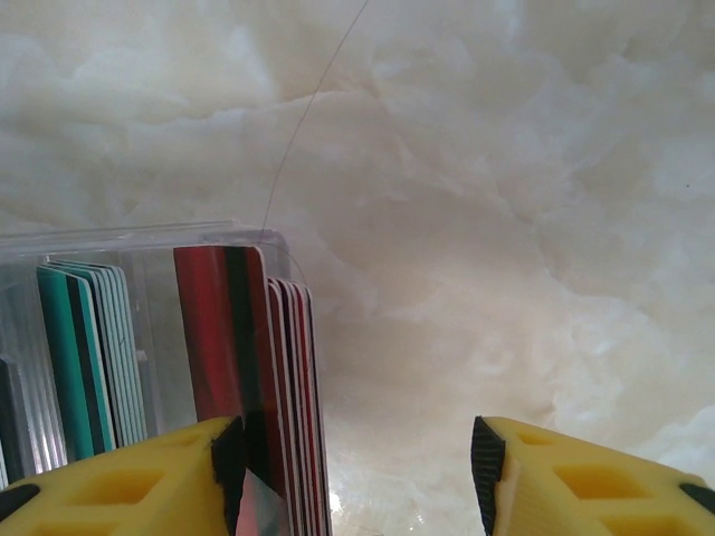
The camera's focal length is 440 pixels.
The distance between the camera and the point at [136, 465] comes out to seven centimetres.
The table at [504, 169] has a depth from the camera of fifteen centimetres.
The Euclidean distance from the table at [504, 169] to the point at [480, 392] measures eight centimetres.
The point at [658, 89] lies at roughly fifteen centimetres from the camera.
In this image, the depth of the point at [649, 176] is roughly fifteen centimetres.
